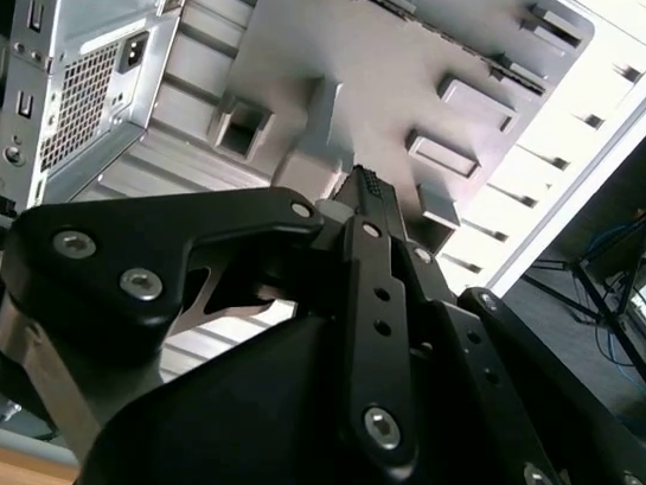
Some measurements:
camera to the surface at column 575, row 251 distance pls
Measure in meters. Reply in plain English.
The surface at column 575, row 251 lies at roughly 1.360 m from the camera.
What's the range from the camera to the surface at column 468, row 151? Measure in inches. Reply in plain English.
The surface at column 468, row 151 sits 14.3 in from the camera.
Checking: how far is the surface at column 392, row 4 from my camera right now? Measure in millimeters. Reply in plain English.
In this image, the depth of the surface at column 392, row 4 is roughly 288 mm.
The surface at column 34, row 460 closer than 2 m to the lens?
Yes
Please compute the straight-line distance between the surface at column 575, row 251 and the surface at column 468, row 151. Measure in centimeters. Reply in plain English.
The surface at column 468, row 151 lies at a distance from the surface at column 575, row 251 of about 118.3 cm.
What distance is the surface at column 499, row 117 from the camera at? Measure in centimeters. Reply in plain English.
From where the picture was taken, the surface at column 499, row 117 is about 34.0 cm away.
